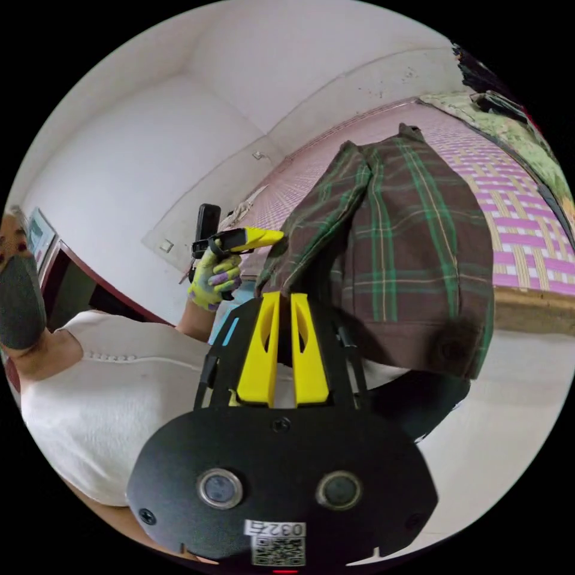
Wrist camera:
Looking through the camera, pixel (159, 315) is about 1255 millimetres away.
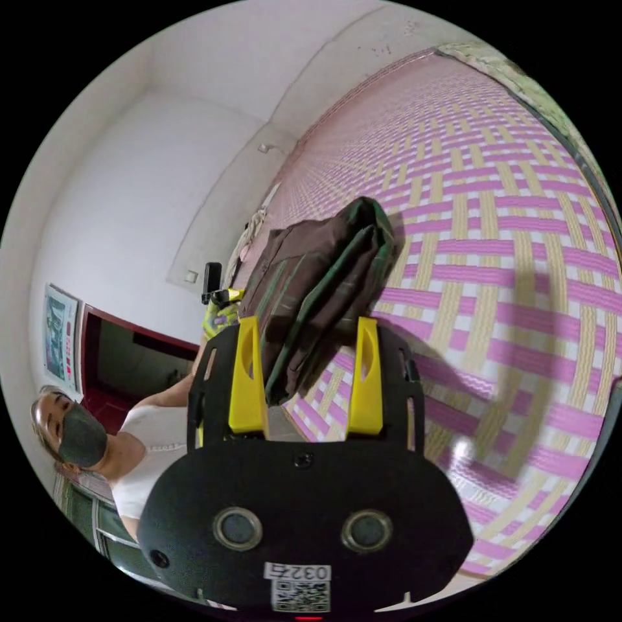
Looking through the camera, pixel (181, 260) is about 1282 millimetres away.
